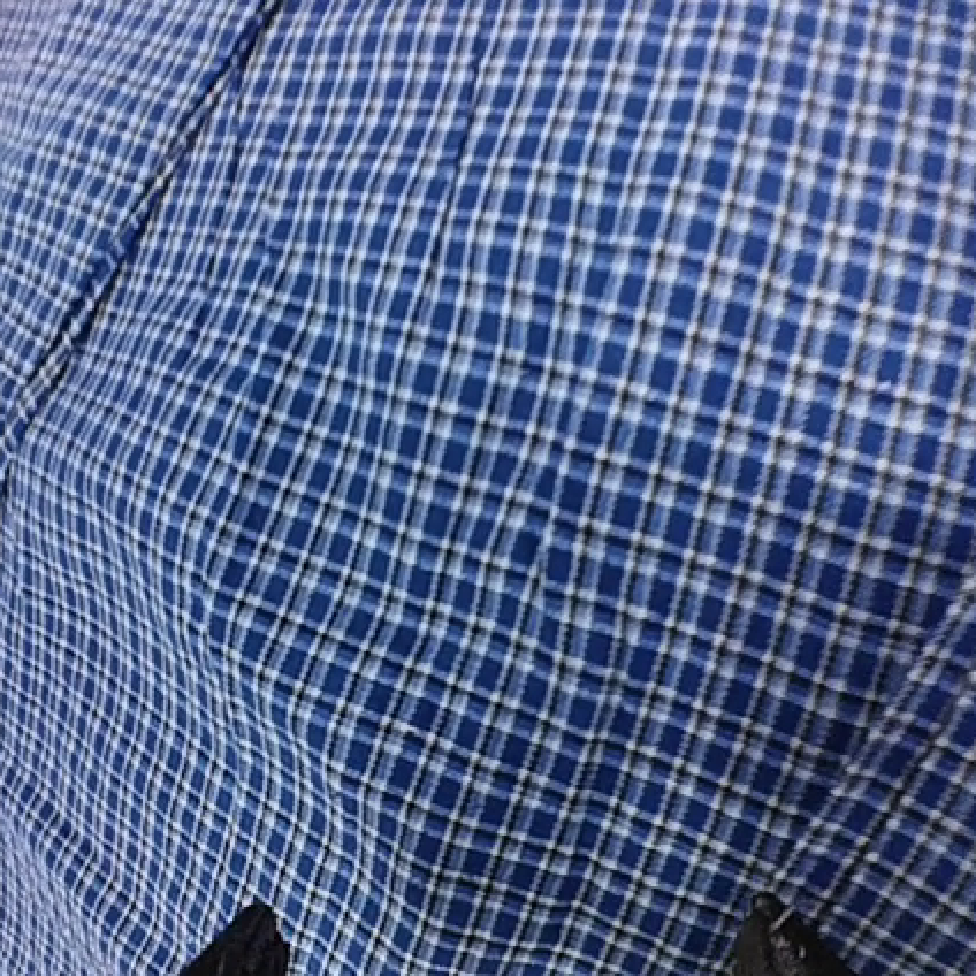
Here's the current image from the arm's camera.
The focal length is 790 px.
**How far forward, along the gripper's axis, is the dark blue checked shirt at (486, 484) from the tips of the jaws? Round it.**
4 centimeters

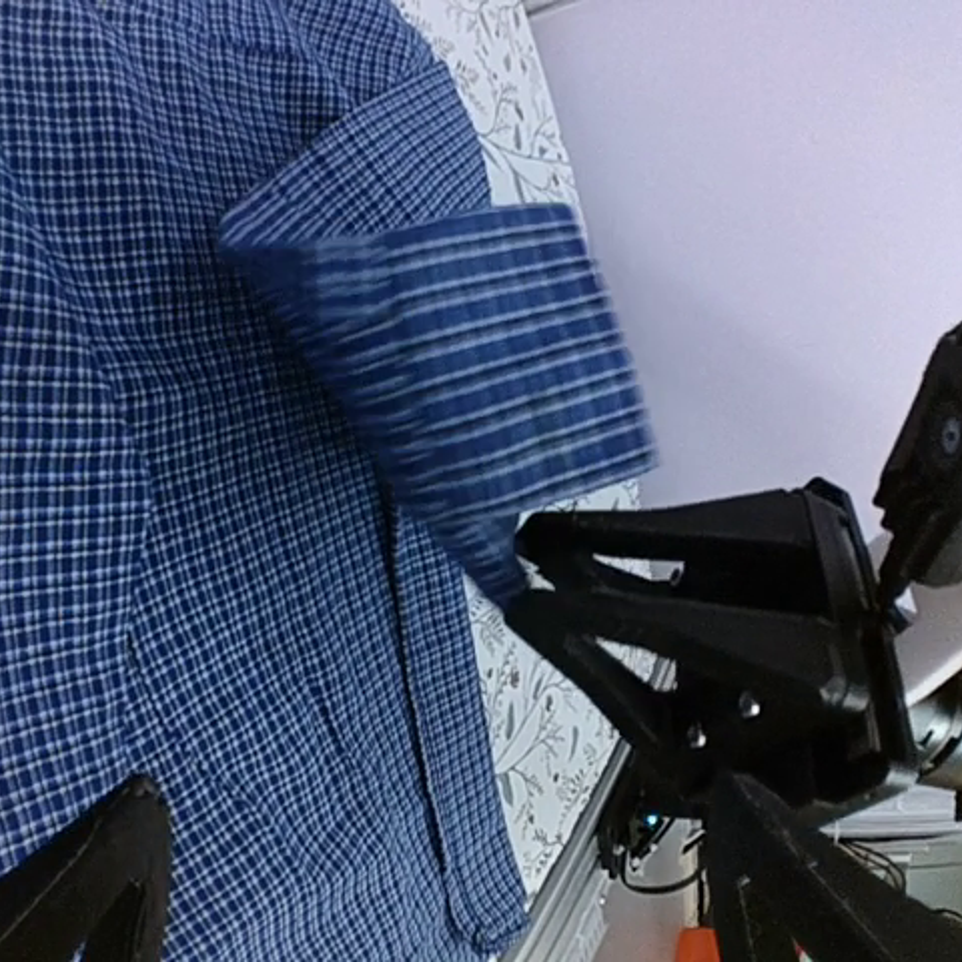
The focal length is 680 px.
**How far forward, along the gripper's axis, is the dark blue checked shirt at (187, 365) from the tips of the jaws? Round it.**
14 centimeters

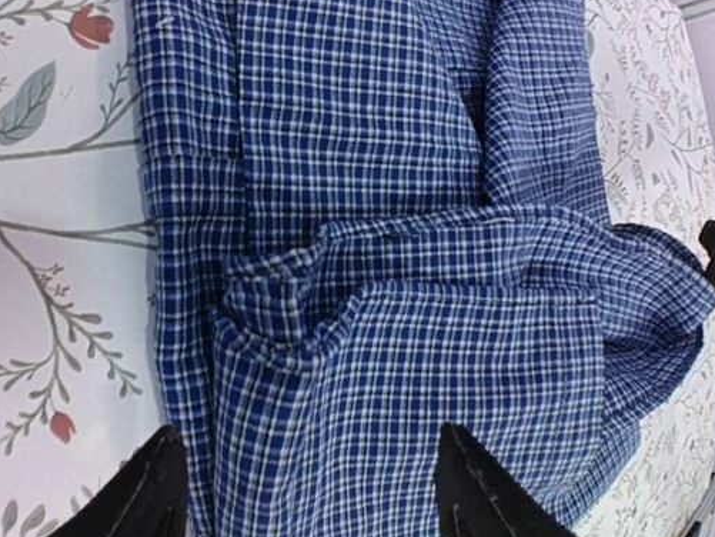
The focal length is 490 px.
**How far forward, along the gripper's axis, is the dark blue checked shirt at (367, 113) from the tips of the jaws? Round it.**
11 centimeters

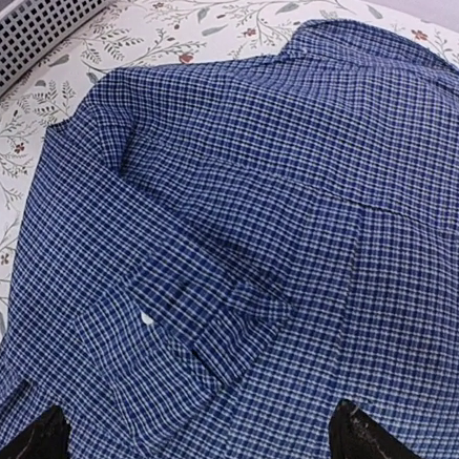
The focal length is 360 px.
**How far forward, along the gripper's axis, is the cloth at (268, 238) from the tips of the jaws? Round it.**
16 centimeters

